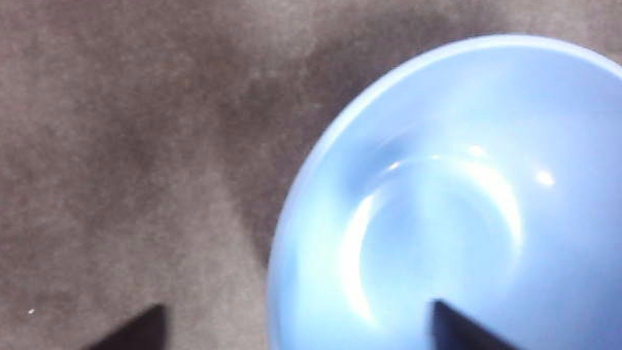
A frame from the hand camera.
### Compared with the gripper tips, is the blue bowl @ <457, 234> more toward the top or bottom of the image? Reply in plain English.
The blue bowl @ <457, 234> is nearer the top of the image than the gripper tips.

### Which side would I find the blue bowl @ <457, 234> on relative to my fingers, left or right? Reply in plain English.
The side of the gripper that the blue bowl @ <457, 234> is on is the right.

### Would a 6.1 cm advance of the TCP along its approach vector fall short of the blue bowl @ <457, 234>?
Nope

